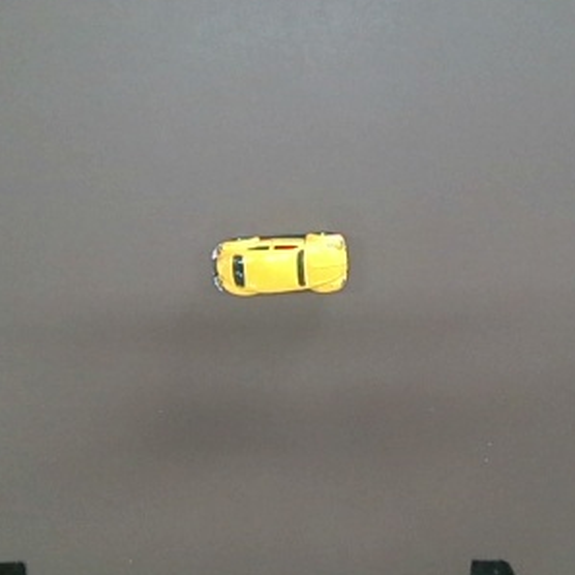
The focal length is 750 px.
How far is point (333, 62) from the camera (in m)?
0.593
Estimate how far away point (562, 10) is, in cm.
58.3
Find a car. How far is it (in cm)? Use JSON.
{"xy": [281, 268], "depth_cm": 59.5}
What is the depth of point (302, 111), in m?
0.602
